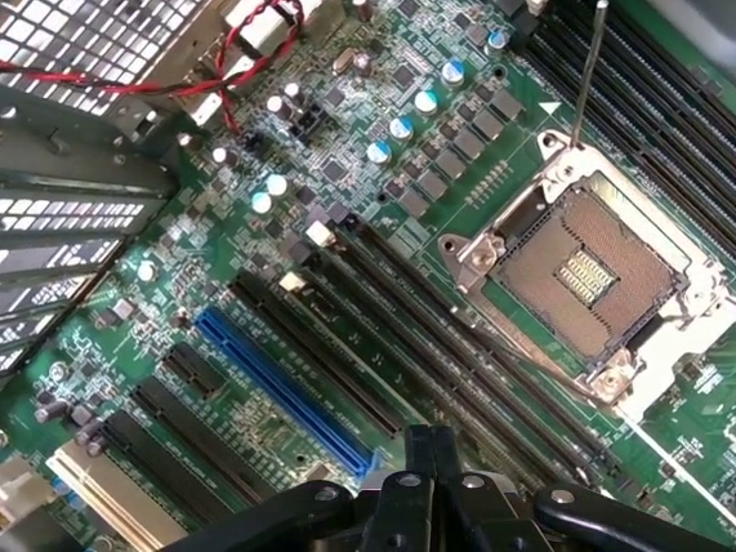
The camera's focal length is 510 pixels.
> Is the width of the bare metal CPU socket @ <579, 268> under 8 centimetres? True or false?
True
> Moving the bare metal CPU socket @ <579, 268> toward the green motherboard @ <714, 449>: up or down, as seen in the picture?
Down
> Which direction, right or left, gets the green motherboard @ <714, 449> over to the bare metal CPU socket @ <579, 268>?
Left
